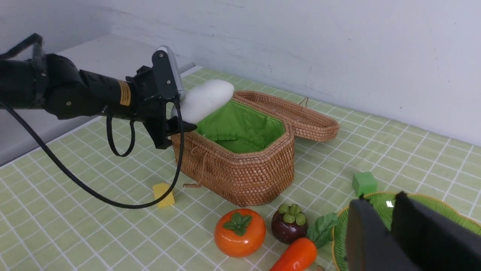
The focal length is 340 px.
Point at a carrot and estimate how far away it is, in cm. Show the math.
Position in the image: (296, 260)
Opposite edges: (299, 238), (316, 256)
Apparent size = sqrt((316 - 299)^2 + (256 - 238)^2) = 25 px
Actual size ≈ 3.8 cm
Distance from the camera = focal length * actual size / apparent size = 340 * 3.8 / 25 = 51.7 cm
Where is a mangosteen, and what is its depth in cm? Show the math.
Position in the image: (289, 226)
Opposite edges: (279, 206), (296, 239)
Apparent size = sqrt((296 - 279)^2 + (239 - 206)^2) = 37 px
Actual size ≈ 6.0 cm
Distance from the camera = focal length * actual size / apparent size = 340 * 6.0 / 37 = 55.1 cm
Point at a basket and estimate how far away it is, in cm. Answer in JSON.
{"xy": [316, 127], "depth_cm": 72.3}
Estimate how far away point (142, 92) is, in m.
0.515
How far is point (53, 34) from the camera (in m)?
1.504
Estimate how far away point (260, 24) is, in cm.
97.2
